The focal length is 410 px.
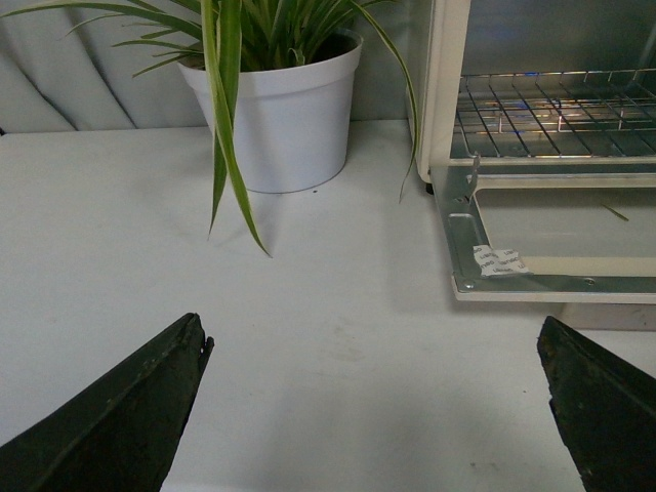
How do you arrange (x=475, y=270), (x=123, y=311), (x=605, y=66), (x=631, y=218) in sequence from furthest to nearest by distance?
(x=605, y=66)
(x=631, y=218)
(x=123, y=311)
(x=475, y=270)

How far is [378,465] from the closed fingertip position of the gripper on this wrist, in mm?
142

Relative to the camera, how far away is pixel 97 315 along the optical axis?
1.030ft

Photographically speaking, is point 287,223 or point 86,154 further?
point 86,154

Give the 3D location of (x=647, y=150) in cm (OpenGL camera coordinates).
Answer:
(28.5, 9.1, -36.0)

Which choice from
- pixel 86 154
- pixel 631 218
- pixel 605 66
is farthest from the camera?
pixel 86 154

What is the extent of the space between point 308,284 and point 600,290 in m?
0.195

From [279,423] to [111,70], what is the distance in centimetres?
52.8

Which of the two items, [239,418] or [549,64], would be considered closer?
[239,418]

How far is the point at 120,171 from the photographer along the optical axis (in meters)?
0.508

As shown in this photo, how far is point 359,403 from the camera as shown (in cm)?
23.9

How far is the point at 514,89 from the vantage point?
47.5cm

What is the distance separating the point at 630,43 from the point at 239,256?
468 mm

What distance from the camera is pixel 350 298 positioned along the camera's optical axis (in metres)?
0.307

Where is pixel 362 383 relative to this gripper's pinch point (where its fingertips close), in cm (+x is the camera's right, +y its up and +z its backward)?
(1.2, -5.9, -14.7)

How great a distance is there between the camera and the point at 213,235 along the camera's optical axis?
0.385 metres

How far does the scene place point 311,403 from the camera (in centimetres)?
24.1

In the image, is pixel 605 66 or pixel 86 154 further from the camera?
pixel 86 154

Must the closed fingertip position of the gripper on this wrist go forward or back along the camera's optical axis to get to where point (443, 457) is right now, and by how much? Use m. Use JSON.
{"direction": "forward", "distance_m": 0.110}

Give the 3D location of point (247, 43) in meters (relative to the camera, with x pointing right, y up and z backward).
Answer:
(-0.072, 0.187, -0.364)

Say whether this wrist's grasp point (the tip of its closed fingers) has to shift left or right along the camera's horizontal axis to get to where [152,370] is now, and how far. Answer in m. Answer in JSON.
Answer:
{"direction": "left", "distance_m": 0.041}

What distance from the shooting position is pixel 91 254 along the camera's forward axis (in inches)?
14.78

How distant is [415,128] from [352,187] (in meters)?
0.094

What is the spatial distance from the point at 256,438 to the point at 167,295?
14.8 cm

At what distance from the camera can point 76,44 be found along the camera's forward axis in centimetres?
51.1

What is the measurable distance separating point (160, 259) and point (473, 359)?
26.8 cm

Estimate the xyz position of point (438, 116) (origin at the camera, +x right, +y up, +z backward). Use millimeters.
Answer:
(92, 113, -340)
